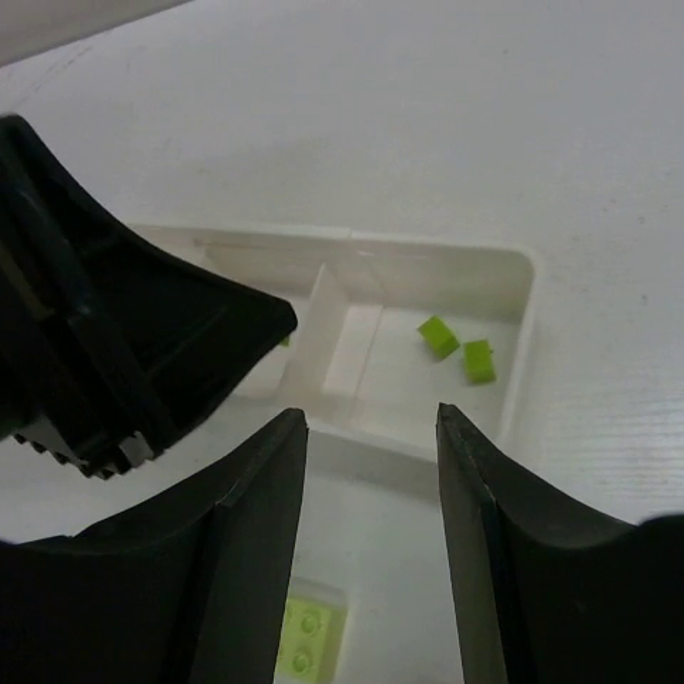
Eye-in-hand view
Does the lime green lego brick located at 478,352 appear somewhere other than right of the photo's centre?
No.
Hand placement for shoving the lime green lego brick located at 478,352 away from the gripper: right or left side of it, from the camera's view?
Left.
